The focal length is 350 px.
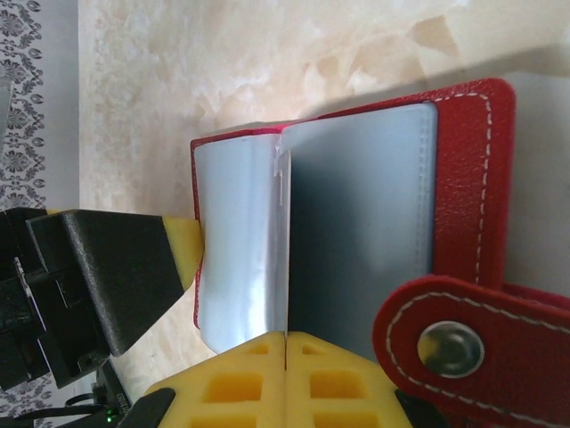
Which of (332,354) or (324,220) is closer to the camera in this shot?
(332,354)

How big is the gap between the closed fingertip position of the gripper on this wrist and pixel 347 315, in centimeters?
2.2

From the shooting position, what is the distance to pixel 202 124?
0.19 meters

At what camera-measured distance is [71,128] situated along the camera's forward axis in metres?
0.52

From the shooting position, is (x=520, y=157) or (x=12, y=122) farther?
(x=12, y=122)

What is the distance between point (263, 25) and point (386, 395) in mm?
142

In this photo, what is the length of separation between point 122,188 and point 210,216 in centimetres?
19.3

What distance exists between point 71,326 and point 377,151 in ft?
0.42

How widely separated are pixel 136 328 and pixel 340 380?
0.10m

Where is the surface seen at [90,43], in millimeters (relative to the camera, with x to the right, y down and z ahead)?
(-223, -200, 397)

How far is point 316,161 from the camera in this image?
11.0 centimetres

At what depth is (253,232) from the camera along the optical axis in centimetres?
14.0

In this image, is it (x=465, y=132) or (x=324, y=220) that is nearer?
(x=465, y=132)

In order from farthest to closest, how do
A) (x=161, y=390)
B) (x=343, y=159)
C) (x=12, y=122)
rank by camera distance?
(x=12, y=122) → (x=343, y=159) → (x=161, y=390)

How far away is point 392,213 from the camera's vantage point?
0.09m

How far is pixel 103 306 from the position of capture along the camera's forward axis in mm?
133

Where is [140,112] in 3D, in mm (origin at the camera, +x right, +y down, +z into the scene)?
(-112, -81, 270)

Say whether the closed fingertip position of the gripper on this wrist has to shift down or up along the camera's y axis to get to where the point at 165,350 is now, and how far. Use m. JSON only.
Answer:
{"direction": "down", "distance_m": 0.061}

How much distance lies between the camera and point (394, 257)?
9.0cm

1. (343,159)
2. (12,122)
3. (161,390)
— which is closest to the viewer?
(161,390)

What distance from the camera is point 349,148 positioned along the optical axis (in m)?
0.10

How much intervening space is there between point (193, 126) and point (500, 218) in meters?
0.17

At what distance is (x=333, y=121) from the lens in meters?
0.10

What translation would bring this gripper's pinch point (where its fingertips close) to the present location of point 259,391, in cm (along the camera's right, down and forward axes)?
(-0.6, -0.1, -2.4)

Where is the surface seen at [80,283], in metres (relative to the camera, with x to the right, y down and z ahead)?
(-0.078, 0.025, 0.133)

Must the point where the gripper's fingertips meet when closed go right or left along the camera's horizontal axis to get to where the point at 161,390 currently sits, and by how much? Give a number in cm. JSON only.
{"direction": "left", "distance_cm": 2.3}
